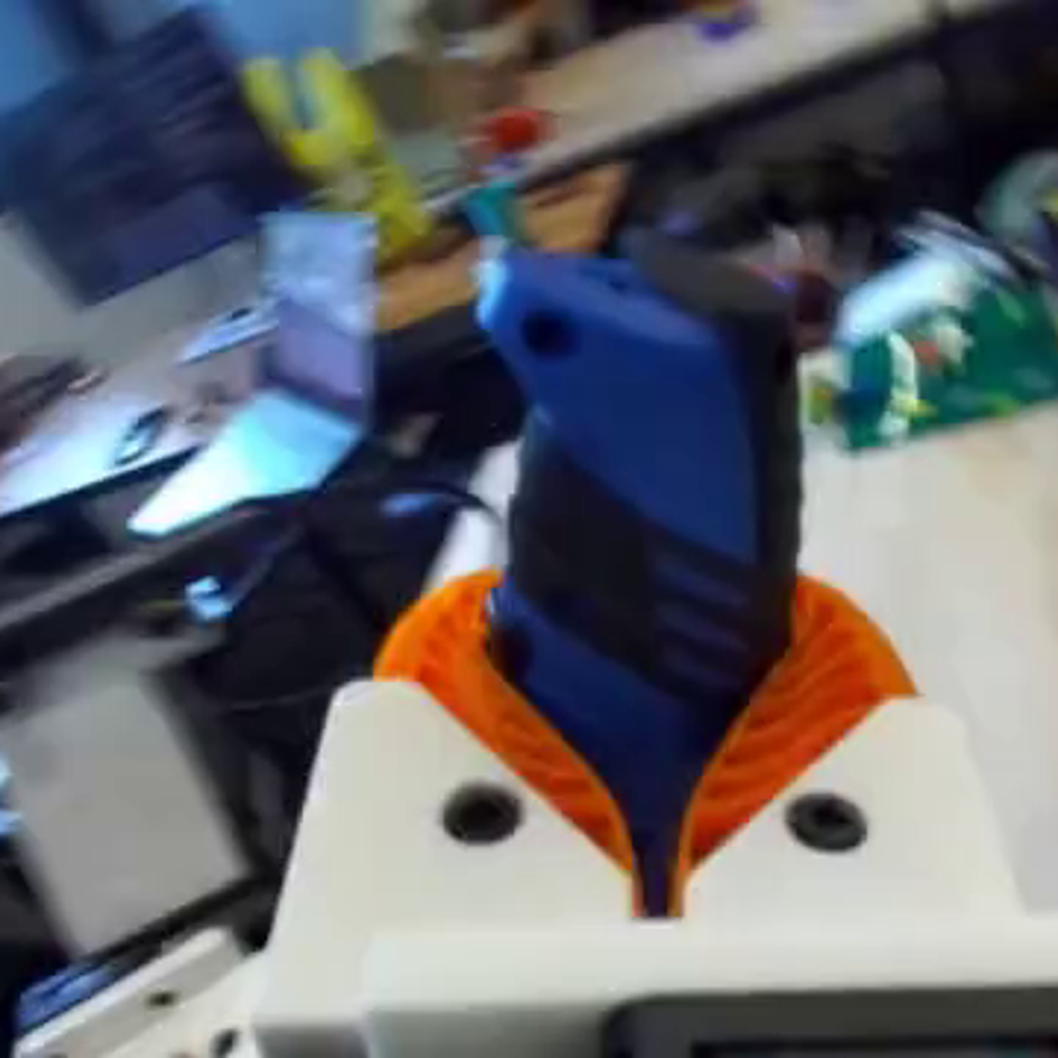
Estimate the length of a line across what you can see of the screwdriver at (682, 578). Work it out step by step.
Actual size ≈ 3.9 cm
Edges: (505, 583), (796, 575)
Size in the image = √((796 - 505)² + (583 - 575)²) = 291 px
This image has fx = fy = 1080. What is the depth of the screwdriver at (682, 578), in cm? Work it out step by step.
Distance from the camera = focal length × actual size / size in the image = 1080 × 3.9 / 291 = 14.5 cm
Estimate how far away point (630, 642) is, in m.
0.144
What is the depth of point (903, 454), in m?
0.725
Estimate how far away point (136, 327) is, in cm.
278.6
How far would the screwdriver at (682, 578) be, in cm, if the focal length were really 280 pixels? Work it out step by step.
Distance from the camera = focal length × actual size / size in the image = 280 × 3.9 / 291 = 3.8 cm
